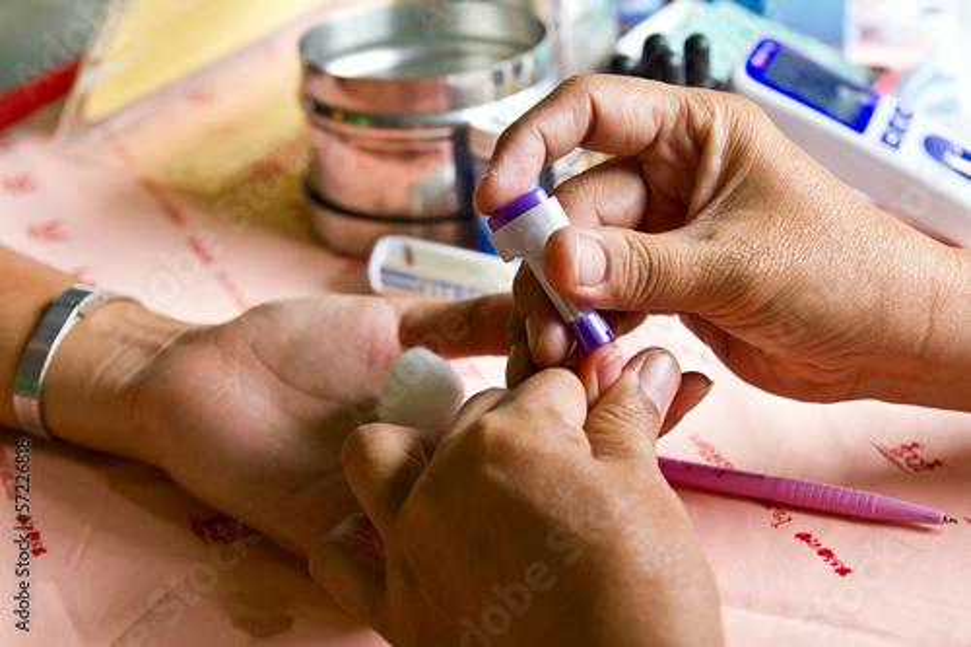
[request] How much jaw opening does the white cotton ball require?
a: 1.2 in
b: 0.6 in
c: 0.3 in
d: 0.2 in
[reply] a: 1.2 in
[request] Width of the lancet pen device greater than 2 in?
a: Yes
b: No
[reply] b: No
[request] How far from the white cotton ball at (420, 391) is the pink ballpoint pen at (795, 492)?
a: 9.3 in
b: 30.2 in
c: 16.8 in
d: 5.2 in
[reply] d: 5.2 in
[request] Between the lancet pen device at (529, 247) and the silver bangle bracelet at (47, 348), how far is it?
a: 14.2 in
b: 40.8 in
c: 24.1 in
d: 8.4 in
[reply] d: 8.4 in
